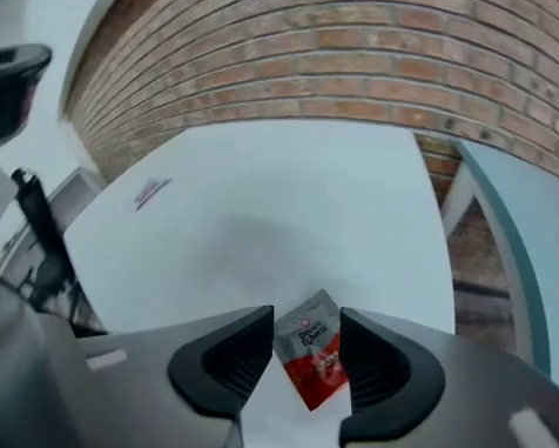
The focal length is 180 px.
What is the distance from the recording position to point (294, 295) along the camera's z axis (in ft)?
0.450

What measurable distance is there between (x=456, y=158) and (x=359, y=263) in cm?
46.1

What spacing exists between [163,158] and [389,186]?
1.815 feet

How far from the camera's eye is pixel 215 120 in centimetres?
57.5

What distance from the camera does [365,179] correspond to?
0.728 ft

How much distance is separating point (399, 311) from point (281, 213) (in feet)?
0.509

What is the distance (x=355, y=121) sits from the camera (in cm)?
39.0

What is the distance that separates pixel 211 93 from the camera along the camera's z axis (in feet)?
1.641

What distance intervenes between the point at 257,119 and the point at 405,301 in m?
0.585

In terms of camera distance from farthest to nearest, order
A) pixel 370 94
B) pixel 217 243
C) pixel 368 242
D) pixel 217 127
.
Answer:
1. pixel 217 127
2. pixel 370 94
3. pixel 217 243
4. pixel 368 242

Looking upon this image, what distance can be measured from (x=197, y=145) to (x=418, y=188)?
20.38 inches

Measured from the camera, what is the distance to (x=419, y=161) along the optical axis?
23.2cm

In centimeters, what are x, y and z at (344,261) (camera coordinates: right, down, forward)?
(5.8, 3.4, 14.8)

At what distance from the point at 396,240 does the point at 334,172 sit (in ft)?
0.455

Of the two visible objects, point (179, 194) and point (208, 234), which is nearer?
point (208, 234)

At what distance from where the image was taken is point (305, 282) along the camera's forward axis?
14.3 cm

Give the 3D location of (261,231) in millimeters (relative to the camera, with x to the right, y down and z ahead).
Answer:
(-20, 8, 194)

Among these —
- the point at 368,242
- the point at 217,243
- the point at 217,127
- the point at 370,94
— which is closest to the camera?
the point at 368,242

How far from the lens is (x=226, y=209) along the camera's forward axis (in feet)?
0.757

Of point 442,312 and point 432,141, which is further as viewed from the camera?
point 432,141

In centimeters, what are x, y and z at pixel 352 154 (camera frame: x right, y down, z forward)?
(12.3, -12.1, 27.3)

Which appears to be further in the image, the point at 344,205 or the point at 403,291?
the point at 344,205

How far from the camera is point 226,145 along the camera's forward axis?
404 mm
